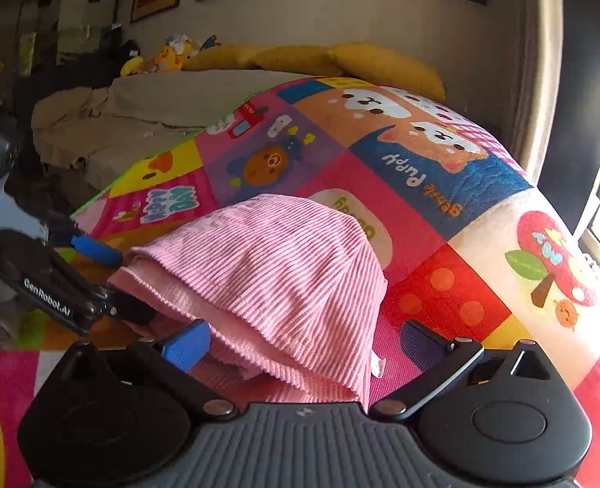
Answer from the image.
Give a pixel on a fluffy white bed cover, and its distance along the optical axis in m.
I can't spot any fluffy white bed cover.
